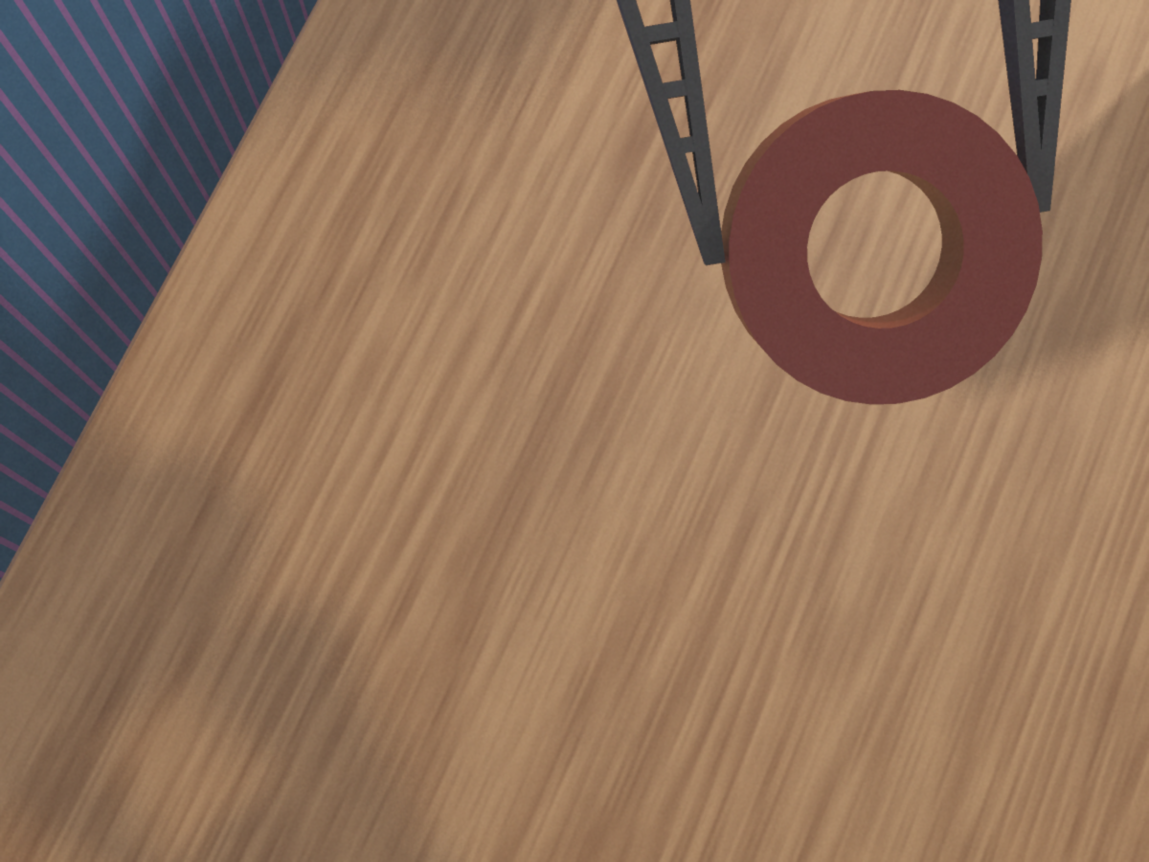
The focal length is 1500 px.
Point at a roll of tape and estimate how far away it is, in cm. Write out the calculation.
Pixel: (964, 279)
Edge pixels: (724, 247), (1041, 247)
Size in the image = 1041 - 724 = 317 px
Real size ≈ 6.5 cm
Distance from the camera = focal length * real size / size in the image = 1500 * 6.5 / 317 = 30.8 cm
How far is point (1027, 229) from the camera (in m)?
0.30
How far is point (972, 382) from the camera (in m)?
0.49
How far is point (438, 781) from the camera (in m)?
0.46
